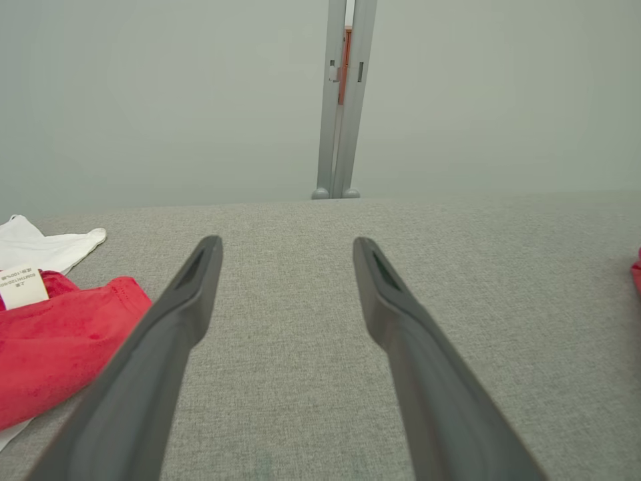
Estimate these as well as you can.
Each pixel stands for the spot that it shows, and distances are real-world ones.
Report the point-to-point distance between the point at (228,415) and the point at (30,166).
Straight line: 27.7 inches.
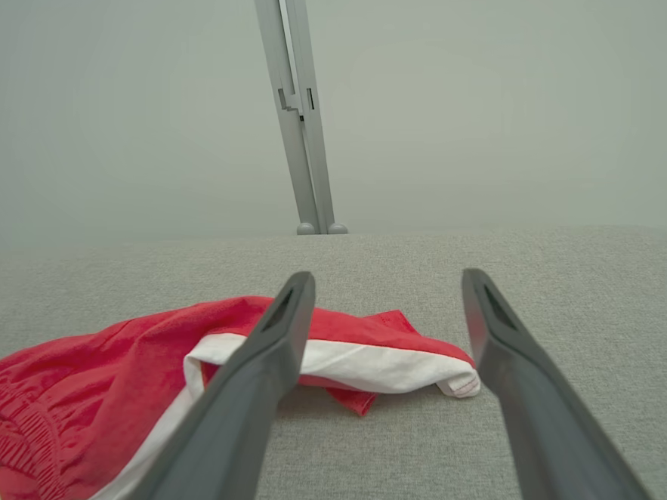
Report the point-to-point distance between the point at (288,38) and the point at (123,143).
Straight line: 15.6 inches.
